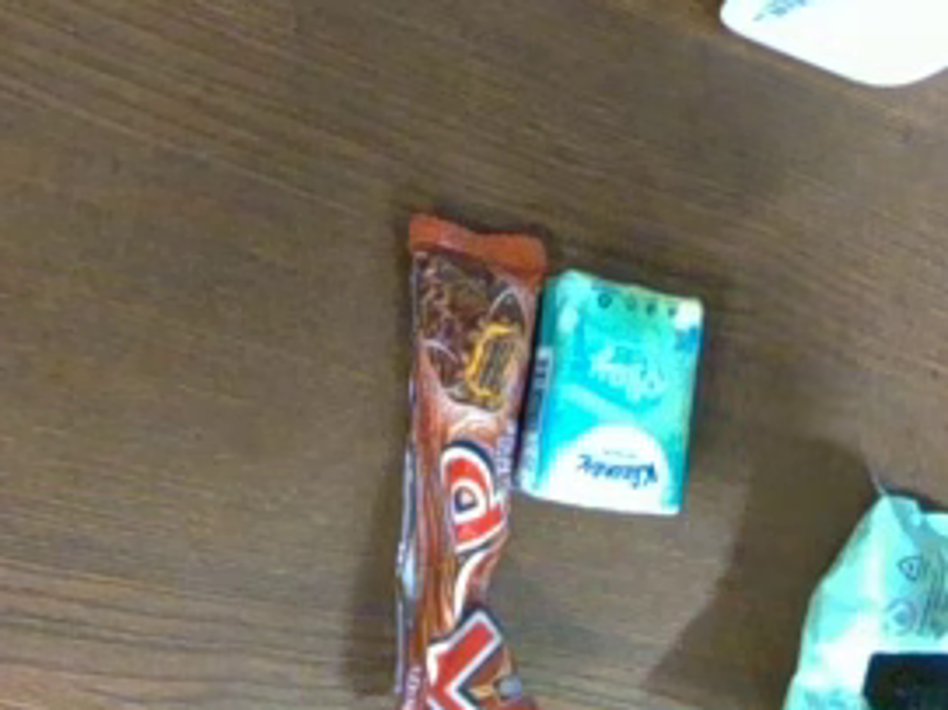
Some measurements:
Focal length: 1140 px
Set the gripper width for the teal packet at pixel (624,334): how wide is it?
a. 3.6 cm
b. 2.4 cm
c. 5.6 cm
c
